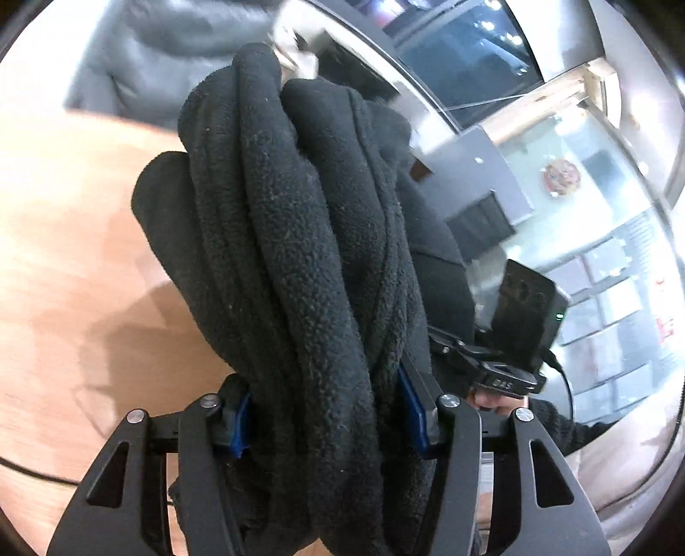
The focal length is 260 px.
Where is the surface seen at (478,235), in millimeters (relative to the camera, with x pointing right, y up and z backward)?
(878, 296, -1425)

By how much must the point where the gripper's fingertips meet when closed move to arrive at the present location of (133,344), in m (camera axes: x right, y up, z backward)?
(-0.205, -0.027, -0.080)

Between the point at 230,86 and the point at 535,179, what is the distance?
80.55 inches

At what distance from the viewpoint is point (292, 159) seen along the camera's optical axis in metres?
0.08

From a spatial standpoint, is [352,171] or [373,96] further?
[373,96]

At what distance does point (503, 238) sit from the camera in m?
1.41

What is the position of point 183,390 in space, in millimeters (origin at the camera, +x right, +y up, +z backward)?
(-156, -111, -228)

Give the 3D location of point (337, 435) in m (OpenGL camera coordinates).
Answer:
(0.001, -0.046, -0.071)

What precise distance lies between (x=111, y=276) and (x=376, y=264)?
284 millimetres

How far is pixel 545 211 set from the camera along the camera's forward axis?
1.31m

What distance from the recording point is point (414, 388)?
88 millimetres

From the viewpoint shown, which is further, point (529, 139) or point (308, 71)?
point (529, 139)

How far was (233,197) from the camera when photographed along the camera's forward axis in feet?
0.27

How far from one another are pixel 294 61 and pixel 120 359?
4.116 feet

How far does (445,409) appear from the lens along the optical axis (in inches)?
2.96

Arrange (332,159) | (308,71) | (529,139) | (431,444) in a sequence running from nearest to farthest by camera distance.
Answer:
(431,444)
(332,159)
(308,71)
(529,139)

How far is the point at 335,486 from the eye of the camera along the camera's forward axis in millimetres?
69

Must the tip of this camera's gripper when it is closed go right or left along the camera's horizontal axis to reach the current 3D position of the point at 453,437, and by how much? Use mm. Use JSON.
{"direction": "right", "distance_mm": 35}

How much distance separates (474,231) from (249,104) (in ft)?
5.30

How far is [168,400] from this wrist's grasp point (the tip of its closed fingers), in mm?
206

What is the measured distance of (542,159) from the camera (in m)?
1.30

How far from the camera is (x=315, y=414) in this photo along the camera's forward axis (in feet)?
0.24

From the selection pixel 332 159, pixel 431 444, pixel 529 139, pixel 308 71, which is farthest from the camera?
pixel 529 139

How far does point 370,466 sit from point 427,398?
0.103 feet

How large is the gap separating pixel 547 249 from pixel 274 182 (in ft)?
6.17

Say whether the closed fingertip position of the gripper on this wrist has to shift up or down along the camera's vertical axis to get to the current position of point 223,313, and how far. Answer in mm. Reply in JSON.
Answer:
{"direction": "up", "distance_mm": 24}

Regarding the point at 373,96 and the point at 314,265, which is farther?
the point at 373,96
